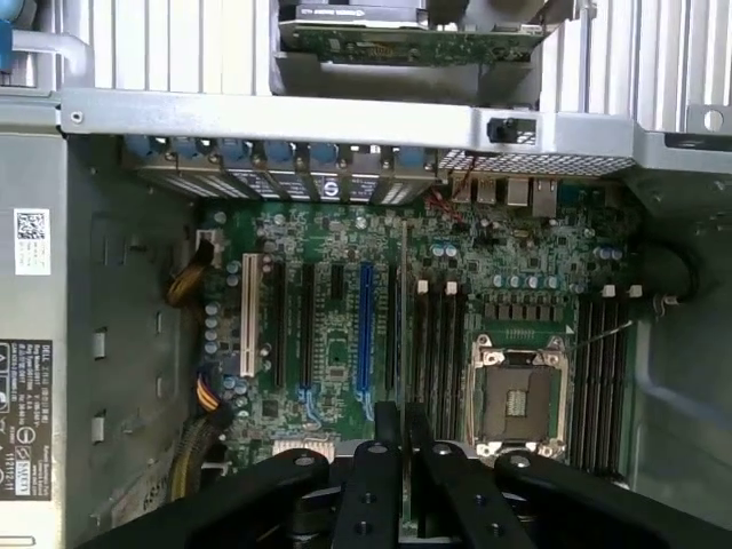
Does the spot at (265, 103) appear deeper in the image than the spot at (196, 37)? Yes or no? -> no
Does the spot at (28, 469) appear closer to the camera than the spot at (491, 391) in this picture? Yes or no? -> yes
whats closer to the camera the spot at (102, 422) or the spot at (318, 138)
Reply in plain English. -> The spot at (318, 138) is nearer the lens.
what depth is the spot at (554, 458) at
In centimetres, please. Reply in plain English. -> About 33.6 cm from the camera.
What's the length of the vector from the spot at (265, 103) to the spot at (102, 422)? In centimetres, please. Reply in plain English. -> Straight line: 15.8 cm.
